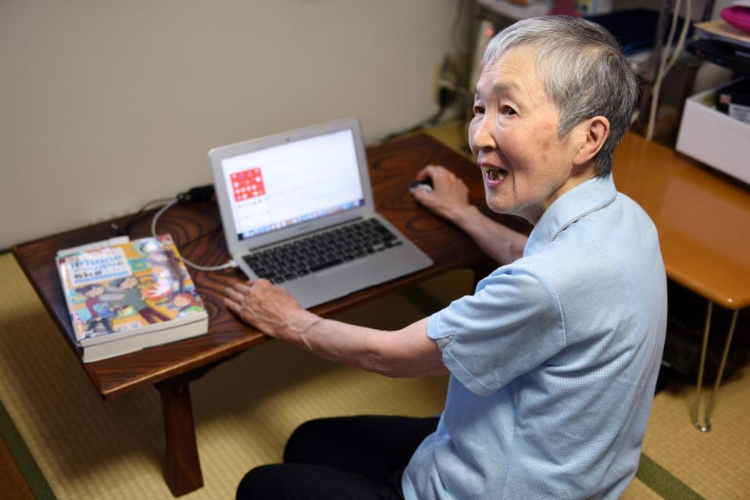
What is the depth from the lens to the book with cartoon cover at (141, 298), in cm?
152.0
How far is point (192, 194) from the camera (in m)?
1.910
